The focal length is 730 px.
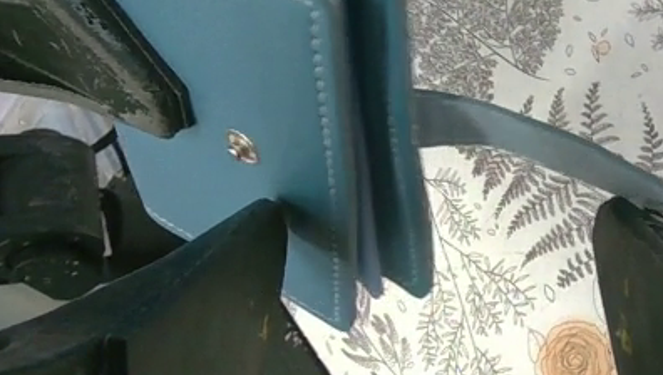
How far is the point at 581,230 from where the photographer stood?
0.349 m

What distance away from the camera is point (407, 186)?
132 millimetres

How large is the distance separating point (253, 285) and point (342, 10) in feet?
0.167

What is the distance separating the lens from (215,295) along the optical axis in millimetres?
108

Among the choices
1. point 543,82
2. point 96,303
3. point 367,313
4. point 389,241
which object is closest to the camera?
point 96,303

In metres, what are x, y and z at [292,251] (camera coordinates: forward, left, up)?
(0.160, 0.008, -0.013)

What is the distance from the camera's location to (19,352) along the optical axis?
80 millimetres

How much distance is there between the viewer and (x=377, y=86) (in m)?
0.114

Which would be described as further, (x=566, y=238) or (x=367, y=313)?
(x=367, y=313)

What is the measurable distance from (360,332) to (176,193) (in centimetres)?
26.5

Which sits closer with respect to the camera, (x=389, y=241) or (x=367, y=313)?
(x=389, y=241)

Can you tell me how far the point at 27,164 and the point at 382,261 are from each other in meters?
0.344

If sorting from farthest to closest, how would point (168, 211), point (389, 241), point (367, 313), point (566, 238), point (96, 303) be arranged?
point (367, 313) → point (566, 238) → point (168, 211) → point (389, 241) → point (96, 303)

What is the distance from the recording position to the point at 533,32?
38.7 cm

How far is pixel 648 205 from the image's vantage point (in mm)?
131

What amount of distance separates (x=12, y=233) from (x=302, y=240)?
31.2 cm

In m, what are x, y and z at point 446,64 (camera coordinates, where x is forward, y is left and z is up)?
(0.424, -0.069, 0.073)

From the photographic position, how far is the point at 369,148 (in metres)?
0.127

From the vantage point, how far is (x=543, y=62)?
380 mm

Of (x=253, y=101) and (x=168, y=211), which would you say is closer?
(x=253, y=101)

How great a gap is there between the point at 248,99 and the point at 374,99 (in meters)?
0.025

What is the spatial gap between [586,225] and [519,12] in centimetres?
13.0

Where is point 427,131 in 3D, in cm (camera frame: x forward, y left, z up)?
(13.6, -1.8, 1.1)
